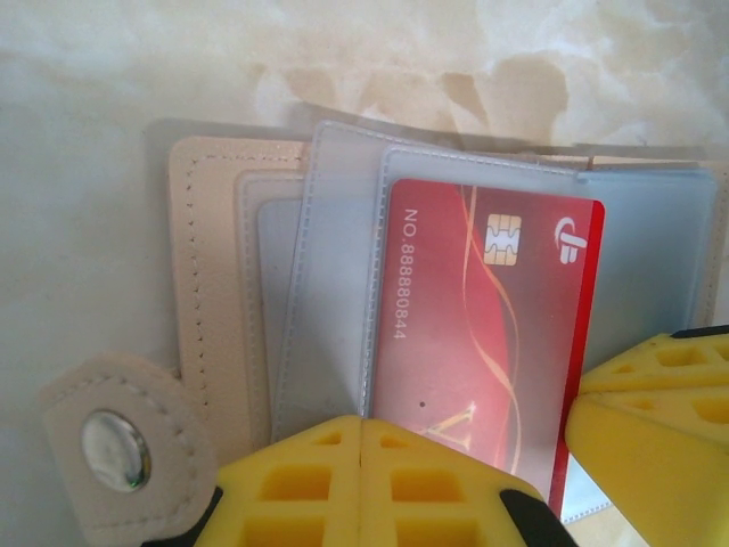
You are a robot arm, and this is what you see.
To put the white logo dead centre, is aiming the camera a bit more to the left the correct fix?
No.
Would a leftward sideways sweep of the gripper, in the camera's view, be the direction that could clip the white logo?
No.
Starting a slow downward pan at the top of the picture, which would a viewer see before the other: the white logo or the red credit card at (490,331)?
The white logo.
